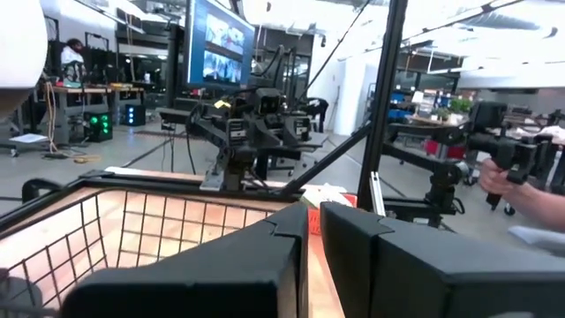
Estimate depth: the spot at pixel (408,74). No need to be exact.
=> Approx. 5.1 meters
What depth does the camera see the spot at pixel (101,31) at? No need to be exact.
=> Approx. 4.6 meters
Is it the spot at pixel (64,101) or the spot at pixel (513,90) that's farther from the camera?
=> The spot at pixel (513,90)
